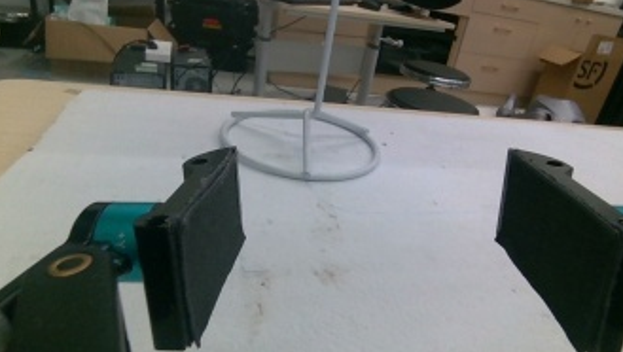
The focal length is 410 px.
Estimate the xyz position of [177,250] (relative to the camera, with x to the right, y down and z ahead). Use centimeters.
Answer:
(-2.2, 1.2, 7.0)

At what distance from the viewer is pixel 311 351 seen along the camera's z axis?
0.177 meters

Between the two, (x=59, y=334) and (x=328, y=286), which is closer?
(x=59, y=334)

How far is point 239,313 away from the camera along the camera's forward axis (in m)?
0.190

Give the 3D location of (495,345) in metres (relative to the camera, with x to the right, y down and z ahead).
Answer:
(0.087, 0.080, 0.192)

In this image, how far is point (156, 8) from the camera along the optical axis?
2707 millimetres

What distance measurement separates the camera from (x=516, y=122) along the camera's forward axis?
1.718ft

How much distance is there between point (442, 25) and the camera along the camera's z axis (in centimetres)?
165.4

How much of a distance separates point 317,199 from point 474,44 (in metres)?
3.021

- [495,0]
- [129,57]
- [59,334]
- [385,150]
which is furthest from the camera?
[495,0]

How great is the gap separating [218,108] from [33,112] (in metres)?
0.166

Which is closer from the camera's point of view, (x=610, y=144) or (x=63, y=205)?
(x=63, y=205)

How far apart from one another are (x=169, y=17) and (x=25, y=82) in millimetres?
2542

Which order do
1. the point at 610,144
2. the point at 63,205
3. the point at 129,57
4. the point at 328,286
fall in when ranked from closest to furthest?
the point at 328,286 → the point at 63,205 → the point at 610,144 → the point at 129,57

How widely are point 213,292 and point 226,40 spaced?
2733 millimetres

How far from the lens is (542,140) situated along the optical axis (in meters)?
0.471

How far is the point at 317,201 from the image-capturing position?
283mm

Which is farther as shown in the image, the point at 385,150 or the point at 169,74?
the point at 169,74

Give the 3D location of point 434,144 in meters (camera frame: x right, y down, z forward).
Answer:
(0.124, -0.032, 0.407)

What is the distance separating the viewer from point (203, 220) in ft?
0.260

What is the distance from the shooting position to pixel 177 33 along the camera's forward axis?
2.640m

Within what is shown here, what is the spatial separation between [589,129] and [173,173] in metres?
0.554

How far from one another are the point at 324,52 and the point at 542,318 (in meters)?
0.235
